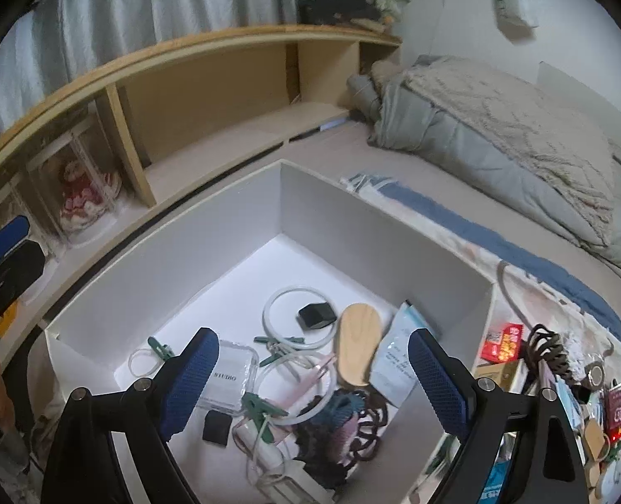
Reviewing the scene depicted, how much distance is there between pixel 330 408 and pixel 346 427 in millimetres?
22

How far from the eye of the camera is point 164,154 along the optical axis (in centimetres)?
58.4

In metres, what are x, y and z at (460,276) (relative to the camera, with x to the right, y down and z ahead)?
(0.138, 0.022, 0.206)

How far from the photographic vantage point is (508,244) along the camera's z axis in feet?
1.12

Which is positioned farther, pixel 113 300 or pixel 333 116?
pixel 333 116

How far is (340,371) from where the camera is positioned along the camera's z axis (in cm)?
21.8

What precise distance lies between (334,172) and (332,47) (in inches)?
20.52

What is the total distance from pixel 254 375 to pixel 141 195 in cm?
40.0

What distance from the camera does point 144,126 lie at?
1.638ft

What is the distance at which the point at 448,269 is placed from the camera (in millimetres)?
212

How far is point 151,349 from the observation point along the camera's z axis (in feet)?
0.76

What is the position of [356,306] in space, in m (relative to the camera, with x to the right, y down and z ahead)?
(0.049, 0.058, 0.266)

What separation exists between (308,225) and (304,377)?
17.6 centimetres

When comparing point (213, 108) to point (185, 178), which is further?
point (213, 108)

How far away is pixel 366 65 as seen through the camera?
684mm

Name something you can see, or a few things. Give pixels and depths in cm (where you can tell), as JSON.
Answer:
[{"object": "pale blue packet", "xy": [400, 362], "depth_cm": 22.7}, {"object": "wooden paddle", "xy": [358, 343], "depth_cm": 23.7}, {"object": "white ring", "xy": [291, 307]}, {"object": "small black cube", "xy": [315, 314], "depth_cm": 25.8}, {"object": "clear case", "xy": [231, 379]}, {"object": "wooden shelf", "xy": [212, 97], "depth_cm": 60.7}]

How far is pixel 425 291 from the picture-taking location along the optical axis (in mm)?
245

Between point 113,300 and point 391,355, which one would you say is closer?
point 113,300
